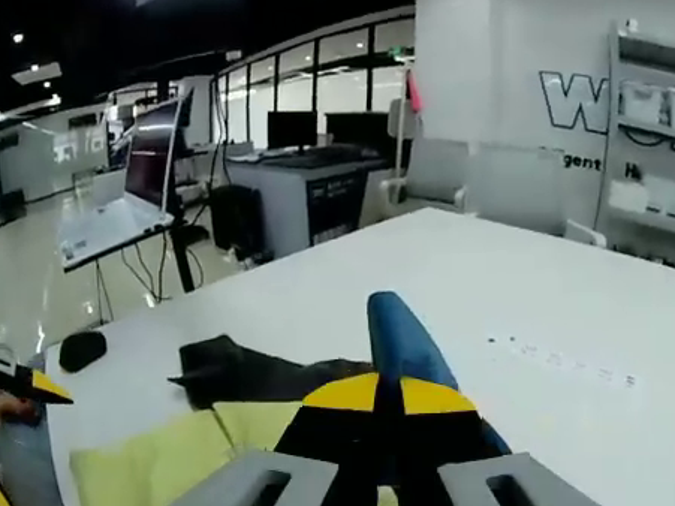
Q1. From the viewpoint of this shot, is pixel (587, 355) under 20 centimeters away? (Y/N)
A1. N

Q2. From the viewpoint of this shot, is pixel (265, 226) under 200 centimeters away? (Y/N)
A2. N

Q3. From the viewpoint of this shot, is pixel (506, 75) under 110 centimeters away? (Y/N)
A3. N

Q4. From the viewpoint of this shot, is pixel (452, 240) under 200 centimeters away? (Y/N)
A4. Y

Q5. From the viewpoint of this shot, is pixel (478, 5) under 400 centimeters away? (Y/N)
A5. Y

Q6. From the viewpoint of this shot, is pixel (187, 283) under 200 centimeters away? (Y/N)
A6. Y

